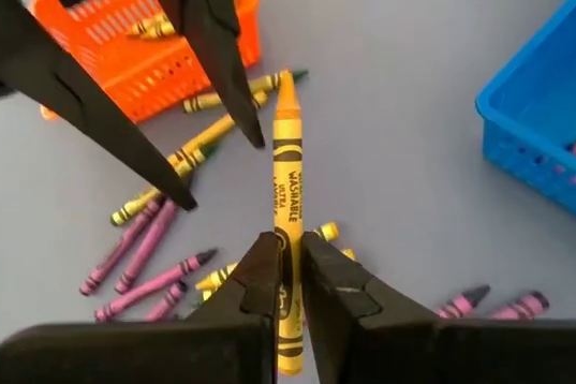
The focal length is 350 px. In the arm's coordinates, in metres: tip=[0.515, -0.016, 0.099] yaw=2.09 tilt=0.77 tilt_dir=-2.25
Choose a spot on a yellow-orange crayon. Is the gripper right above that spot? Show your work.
Yellow-orange crayon: pixel (285, 161)
Spot straight below the gripper: (333, 280)
Gap right in the image ≈ 0.003 m
Gap up in the image ≈ 0.022 m
Image right, in the arm's axes = (cos(yaw), sin(yaw)) = (cos(2.09), sin(2.09)) = (-0.496, 0.868)
Image up, in the arm's axes = (-sin(yaw), cos(yaw)) = (-0.868, -0.496)
Move = gap right × image right + gap up × image up = 0.003 × (-0.496, 0.868) + 0.022 × (-0.868, -0.496) = (-0.021, -0.008) m
Target = tip + move = (0.515, -0.016) + (-0.021, -0.008) = (0.494, -0.024) m
Distance to move = √((-0.021)² + (-0.008)²) = 0.022 m
Lined up (within 0.02 m)? 0.022 ≥ 0.02, so no
